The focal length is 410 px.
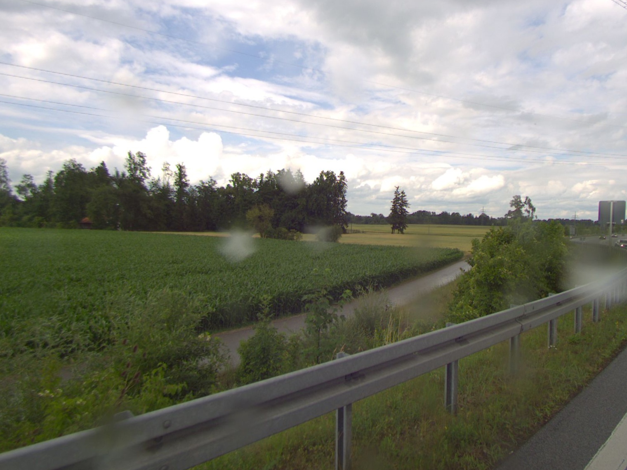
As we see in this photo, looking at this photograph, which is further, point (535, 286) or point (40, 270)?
point (40, 270)

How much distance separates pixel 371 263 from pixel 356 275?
927 cm

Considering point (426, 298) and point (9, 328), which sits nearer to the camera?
point (9, 328)

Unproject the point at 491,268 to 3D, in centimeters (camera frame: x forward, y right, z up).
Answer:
(1043, 466, -83)

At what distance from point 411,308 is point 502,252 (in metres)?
14.0

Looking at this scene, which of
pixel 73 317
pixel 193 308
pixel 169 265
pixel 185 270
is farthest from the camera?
pixel 169 265

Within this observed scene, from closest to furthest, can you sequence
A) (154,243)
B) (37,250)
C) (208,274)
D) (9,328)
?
1. (9,328)
2. (208,274)
3. (37,250)
4. (154,243)

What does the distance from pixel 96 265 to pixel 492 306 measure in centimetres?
3518

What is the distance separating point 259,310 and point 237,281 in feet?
10.1

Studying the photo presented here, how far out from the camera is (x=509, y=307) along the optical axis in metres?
10.7

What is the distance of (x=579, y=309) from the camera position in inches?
309

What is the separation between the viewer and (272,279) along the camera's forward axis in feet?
98.0

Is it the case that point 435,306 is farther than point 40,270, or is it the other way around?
point 40,270

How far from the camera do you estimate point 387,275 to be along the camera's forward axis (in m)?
36.8

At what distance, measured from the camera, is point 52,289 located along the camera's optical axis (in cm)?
2616

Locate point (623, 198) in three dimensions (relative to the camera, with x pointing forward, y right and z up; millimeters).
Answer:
(14269, 11301, 1266)

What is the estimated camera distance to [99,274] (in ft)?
106

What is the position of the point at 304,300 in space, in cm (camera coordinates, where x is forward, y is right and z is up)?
(2698, -58, -416)

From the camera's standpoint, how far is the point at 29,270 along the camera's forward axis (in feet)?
105

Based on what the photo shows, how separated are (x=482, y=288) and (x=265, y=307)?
52.1 ft

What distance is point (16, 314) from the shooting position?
20062mm

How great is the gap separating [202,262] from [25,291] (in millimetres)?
16466

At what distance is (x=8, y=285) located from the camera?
26636 mm
